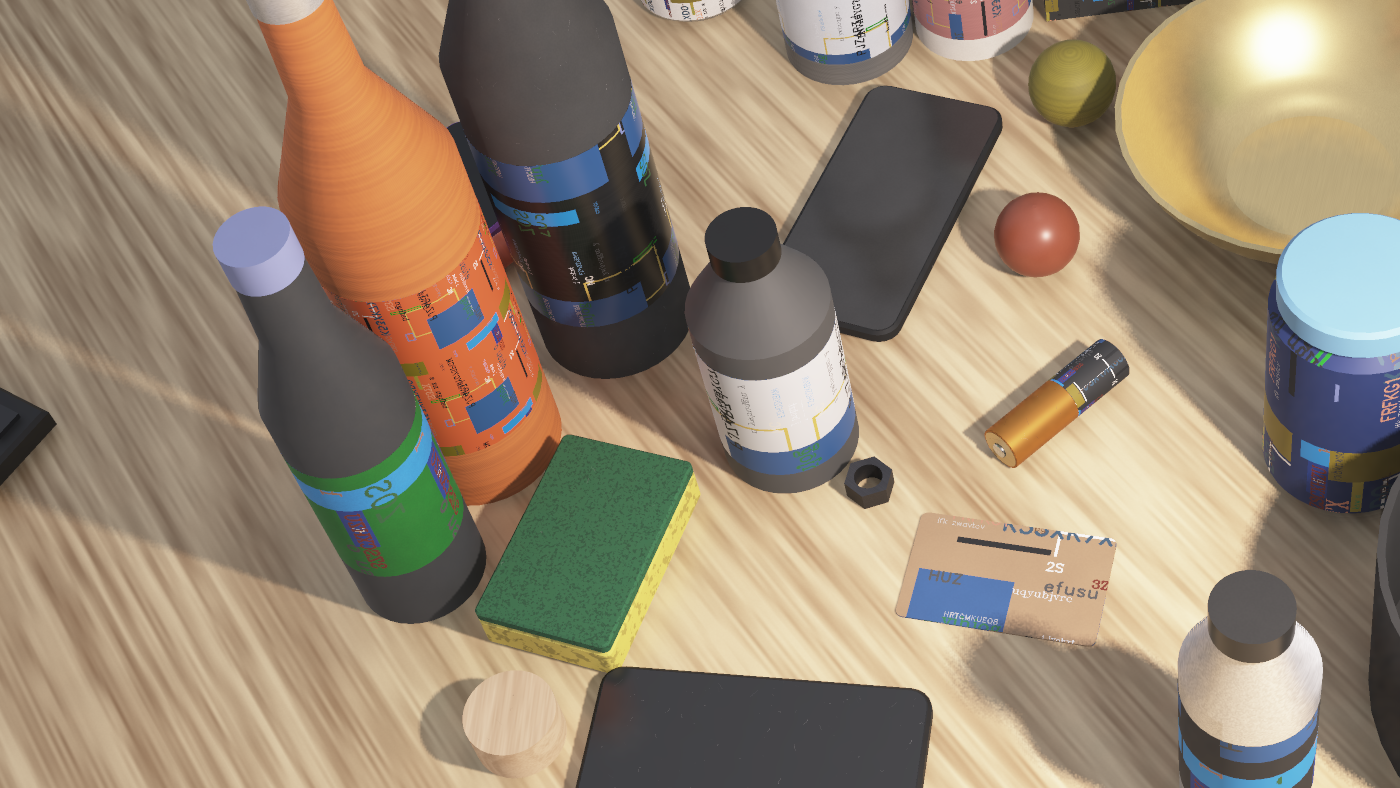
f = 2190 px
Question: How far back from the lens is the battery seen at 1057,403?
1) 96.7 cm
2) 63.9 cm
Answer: 1

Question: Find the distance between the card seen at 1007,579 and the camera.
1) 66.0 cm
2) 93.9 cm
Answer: 2

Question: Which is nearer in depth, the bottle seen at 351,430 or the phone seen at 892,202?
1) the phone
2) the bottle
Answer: 2

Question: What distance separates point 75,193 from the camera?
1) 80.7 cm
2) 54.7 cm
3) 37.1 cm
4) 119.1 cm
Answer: 4

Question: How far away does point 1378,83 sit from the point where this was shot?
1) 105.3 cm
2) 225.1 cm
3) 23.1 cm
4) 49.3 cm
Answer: 1

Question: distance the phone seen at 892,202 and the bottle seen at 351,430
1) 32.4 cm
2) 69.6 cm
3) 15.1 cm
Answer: 1

